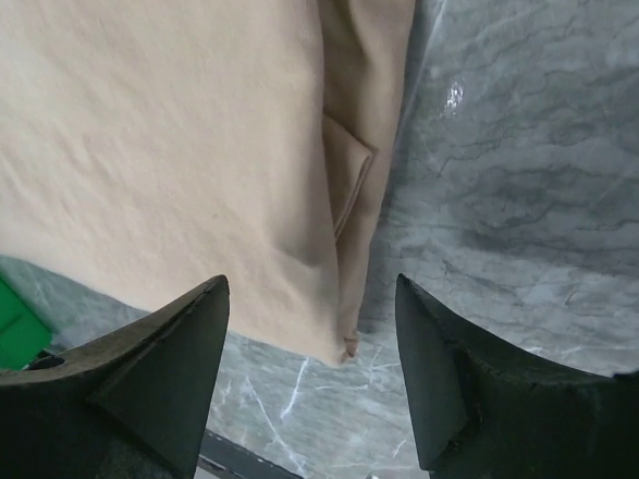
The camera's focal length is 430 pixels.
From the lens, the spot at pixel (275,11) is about 10.3 centimetres away.
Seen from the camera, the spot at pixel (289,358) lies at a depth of 27.1 centimetres.
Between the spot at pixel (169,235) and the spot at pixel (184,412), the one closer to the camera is the spot at pixel (184,412).
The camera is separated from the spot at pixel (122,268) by 20.3 centimetres.
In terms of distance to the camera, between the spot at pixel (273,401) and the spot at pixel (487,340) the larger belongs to the spot at pixel (273,401).
